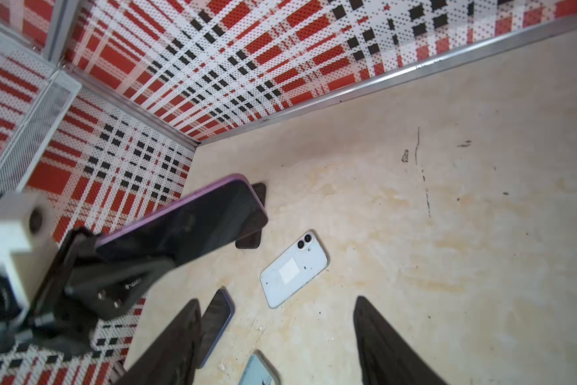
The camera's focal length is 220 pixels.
Seen from the camera, would moving leftward make the gripper's sideways miss of the silver phone at column 303, row 260 worse?
Yes.
Suppose a lens blur is added that grows stronger with distance from the camera. Which of the silver phone at column 303, row 260 or the purple phone at column 218, row 215 would be less blurred?
The purple phone.
